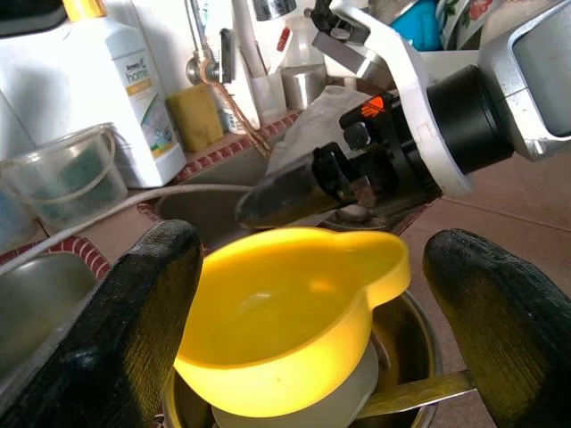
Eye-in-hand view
Say the depth of the spot at pixel (225, 53). Roughly is fine. Reply in plain English.
=> The distance between the lens and the spot at pixel (225, 53) is 51 centimeters.
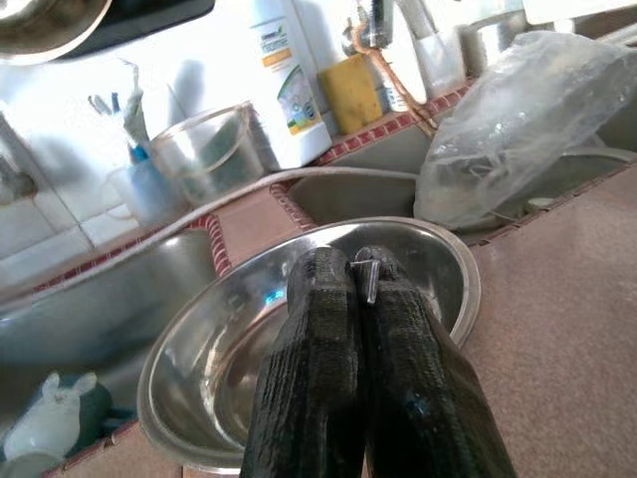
Say the depth of the spot at pixel (184, 177). Roughly is fine. Reply in plain English.
=> The distance between the lens and the spot at pixel (184, 177) is 45 centimeters.
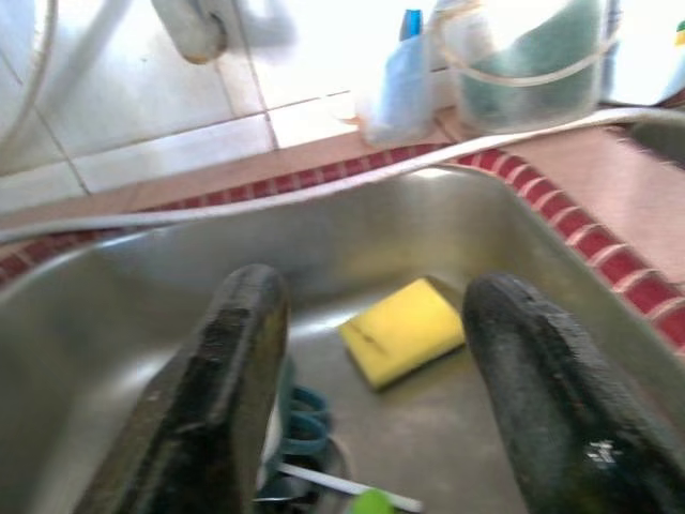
Say the depth of the spot at pixel (366, 174). Roughly is fine. Reply in plain English.
=> The distance between the lens and the spot at pixel (366, 174) is 33 centimeters.
